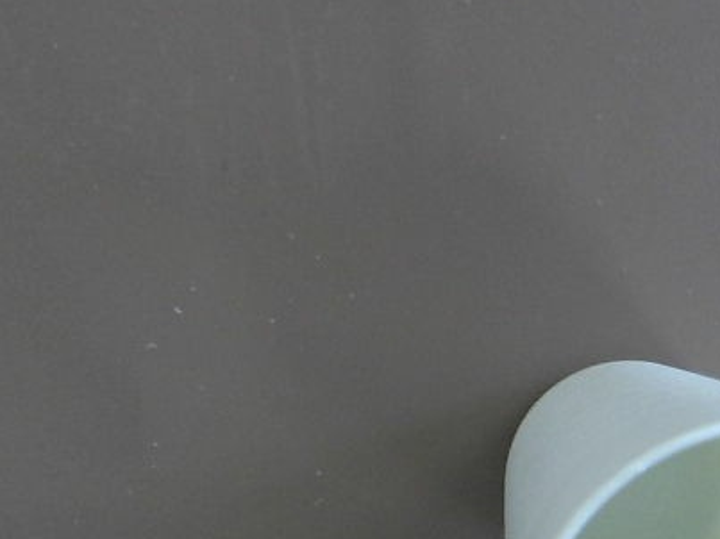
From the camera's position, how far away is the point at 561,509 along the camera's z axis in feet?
0.422

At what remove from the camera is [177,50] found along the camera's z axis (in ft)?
0.640

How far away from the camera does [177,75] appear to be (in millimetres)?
196

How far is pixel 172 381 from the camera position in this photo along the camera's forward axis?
0.203m

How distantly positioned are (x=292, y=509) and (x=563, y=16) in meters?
0.135

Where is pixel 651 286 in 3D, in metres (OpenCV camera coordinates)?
(0.070, 0.004, 0.197)

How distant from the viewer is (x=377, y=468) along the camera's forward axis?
20.4 centimetres

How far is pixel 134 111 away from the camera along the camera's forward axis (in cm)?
19.7

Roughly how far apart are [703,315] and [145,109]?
0.464 ft

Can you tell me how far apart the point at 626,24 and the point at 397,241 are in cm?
7.5

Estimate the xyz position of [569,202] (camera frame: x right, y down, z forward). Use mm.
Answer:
(50, -16, 195)

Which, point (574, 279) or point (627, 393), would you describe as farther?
point (574, 279)

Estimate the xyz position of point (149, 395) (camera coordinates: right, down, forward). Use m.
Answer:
(-0.050, 0.030, 0.204)

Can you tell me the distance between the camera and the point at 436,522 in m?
0.205

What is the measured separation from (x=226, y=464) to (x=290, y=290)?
4.5 cm

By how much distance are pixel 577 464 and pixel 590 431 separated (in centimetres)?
1.3

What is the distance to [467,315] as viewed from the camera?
199 mm

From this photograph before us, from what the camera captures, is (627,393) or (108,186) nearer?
(627,393)

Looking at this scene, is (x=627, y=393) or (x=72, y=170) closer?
(x=627, y=393)

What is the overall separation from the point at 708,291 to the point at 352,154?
0.092 meters

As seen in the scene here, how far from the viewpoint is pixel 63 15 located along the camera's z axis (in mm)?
195
